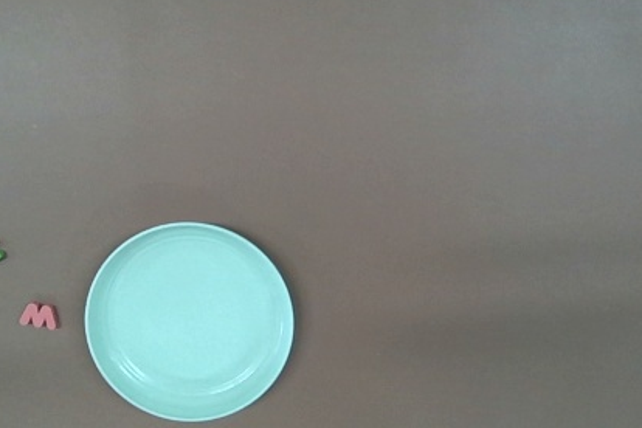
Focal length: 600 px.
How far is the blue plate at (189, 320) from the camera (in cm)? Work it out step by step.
Actual size ≈ 19.9 cm
Opposite edges: (116, 249), (261, 394)
Apparent size = √((261 - 116)² + (394 - 249)²) = 205 px
Distance from the camera = focal length · actual size / apparent size = 600 · 19.9 / 205 = 58.2 cm
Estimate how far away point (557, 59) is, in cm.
54.7
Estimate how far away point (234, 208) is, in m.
0.575
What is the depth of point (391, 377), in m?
0.602
